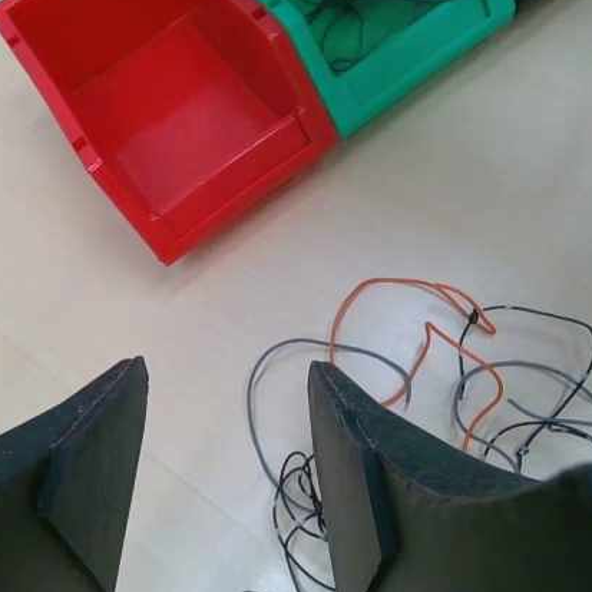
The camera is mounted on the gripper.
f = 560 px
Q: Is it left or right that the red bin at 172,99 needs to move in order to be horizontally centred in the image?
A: Right
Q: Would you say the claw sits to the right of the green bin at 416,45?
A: No
